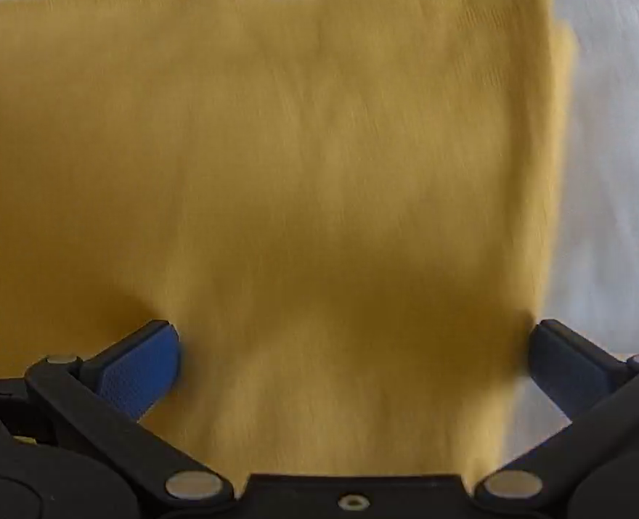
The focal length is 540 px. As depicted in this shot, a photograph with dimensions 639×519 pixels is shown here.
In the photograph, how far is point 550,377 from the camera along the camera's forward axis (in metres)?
0.11

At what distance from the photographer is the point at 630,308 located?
132 mm

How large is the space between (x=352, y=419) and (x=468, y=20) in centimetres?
13.7

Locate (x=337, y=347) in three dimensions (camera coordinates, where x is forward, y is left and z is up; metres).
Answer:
(0.138, -0.004, -0.023)

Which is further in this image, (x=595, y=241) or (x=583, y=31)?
(x=583, y=31)

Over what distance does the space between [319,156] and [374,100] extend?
0.03 metres

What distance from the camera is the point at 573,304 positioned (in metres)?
0.14

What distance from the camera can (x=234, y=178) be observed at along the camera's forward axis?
0.16m

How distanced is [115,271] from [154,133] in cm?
5.1

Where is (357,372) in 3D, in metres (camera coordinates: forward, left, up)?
(0.135, -0.009, -0.029)

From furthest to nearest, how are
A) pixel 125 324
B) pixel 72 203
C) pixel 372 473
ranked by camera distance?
pixel 72 203 > pixel 125 324 > pixel 372 473

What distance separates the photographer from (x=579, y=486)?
0.178ft

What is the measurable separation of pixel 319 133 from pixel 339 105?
0.01 meters

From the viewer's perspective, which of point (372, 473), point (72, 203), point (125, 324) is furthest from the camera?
point (72, 203)

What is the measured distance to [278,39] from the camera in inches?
7.19

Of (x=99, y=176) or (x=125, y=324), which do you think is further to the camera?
(x=99, y=176)

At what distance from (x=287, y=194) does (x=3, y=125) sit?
14.2cm

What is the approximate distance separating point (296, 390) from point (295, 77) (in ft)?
0.33

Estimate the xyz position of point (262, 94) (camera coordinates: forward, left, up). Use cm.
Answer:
(17.1, 1.9, 5.4)

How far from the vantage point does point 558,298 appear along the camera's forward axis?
13.8 centimetres

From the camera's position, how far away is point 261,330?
14.2cm

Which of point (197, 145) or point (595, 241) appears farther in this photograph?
point (197, 145)

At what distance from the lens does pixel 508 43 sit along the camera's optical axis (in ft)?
0.53
